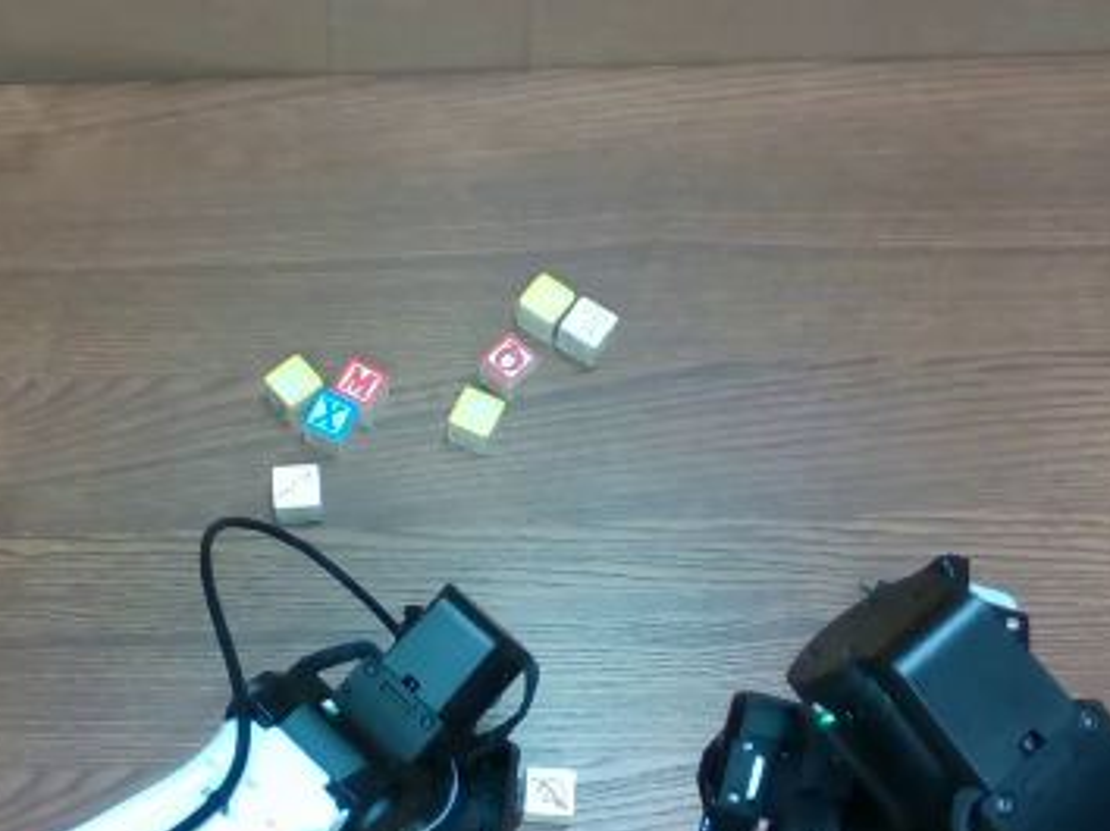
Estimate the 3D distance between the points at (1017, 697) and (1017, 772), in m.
0.022
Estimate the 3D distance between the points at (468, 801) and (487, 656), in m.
0.132
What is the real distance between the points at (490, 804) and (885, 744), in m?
0.343
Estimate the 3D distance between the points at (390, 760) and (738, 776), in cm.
14.7
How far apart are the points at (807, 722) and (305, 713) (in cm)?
20.5
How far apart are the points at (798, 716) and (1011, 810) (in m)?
0.147
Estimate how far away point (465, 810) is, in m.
0.764
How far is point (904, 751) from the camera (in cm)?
43.6
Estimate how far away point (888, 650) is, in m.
0.417
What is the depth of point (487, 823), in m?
0.758
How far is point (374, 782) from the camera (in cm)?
59.8
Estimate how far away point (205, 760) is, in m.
0.563
